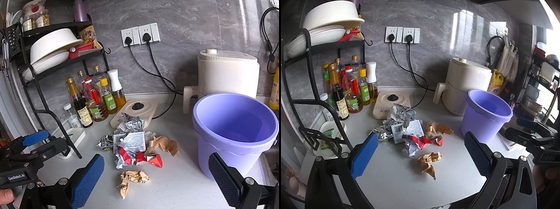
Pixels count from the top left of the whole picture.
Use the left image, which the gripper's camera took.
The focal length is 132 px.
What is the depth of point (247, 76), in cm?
28.8
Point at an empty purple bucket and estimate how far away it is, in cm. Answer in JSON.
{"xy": [235, 132], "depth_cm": 33.8}
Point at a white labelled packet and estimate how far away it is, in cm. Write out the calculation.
Location: (134, 140)
Edges: (122, 143), (145, 141)
Apparent size = sqrt((145 - 122)^2 + (143 - 141)^2) = 23 px
True size: about 7.4 cm
Distance from the camera = focal length * true size / apparent size = 132 * 7.4 / 23 = 42.5 cm
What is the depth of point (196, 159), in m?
0.350
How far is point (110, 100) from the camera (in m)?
0.615
